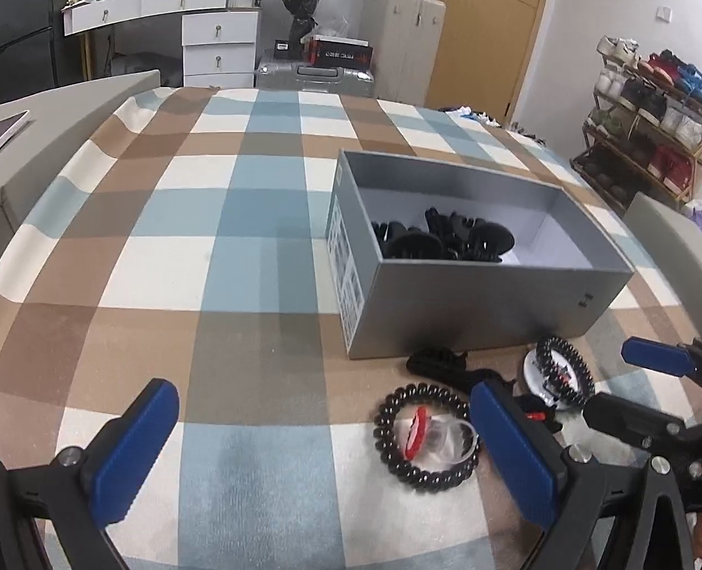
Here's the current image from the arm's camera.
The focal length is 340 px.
Operator: The checked tablecloth near (235, 252) — depth? (Unit: inches) Use a full sentence. Don't guess: give "missing" if it isn't shown.
Robot: The z-distance from the camera to the checked tablecloth near (235, 252) is 8.1 in.
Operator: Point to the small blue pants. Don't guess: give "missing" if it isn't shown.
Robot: missing
